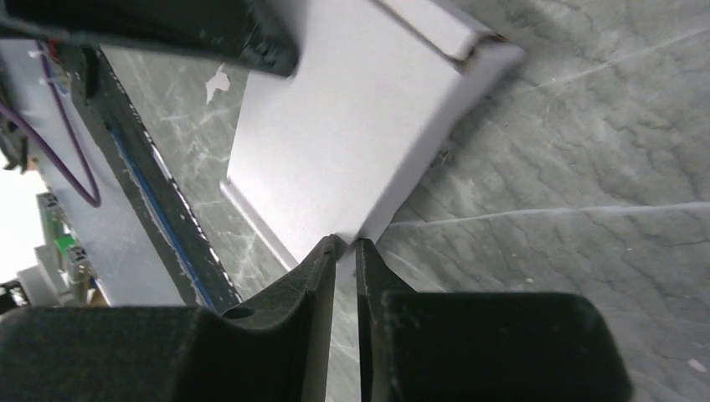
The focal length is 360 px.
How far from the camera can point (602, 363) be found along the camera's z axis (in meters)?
0.031

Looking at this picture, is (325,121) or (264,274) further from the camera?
(264,274)

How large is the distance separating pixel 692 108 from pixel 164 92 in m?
0.293

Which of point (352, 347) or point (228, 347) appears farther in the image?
point (352, 347)

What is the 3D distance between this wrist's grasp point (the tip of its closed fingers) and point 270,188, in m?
0.046

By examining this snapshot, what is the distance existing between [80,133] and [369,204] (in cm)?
46.2

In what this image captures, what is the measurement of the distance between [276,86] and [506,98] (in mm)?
85

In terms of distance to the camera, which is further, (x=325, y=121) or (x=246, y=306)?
(x=325, y=121)

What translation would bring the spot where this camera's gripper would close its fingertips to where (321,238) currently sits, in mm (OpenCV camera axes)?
(-11, -2, 3)

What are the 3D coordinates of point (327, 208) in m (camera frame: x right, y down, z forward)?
(-0.013, 0.004, 0.144)

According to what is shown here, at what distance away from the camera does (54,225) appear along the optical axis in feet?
2.405

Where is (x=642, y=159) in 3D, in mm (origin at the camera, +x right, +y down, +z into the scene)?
(76, -11, 97)

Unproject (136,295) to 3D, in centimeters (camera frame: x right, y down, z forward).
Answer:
(-31.6, 13.5, 50.6)

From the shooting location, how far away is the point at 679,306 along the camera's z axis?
102mm

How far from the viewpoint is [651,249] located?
4.01 inches

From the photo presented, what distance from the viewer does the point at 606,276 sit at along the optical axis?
0.112 m

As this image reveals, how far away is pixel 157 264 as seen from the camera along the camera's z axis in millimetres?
394

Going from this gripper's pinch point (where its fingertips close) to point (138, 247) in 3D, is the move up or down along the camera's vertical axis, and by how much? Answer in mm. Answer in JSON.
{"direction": "down", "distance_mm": 38}

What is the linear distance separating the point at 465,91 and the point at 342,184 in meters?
0.054

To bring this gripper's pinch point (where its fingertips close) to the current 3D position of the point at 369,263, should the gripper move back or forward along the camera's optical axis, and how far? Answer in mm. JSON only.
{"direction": "back", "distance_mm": 40}

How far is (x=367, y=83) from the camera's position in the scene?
11.4cm

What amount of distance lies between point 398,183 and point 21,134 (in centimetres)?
82.9

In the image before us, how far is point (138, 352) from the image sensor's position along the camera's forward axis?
31mm

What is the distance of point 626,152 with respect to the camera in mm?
99

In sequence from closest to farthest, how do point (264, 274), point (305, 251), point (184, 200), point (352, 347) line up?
point (305, 251) < point (352, 347) < point (264, 274) < point (184, 200)

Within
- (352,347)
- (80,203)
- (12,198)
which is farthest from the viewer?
(12,198)

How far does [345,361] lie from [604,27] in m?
0.206
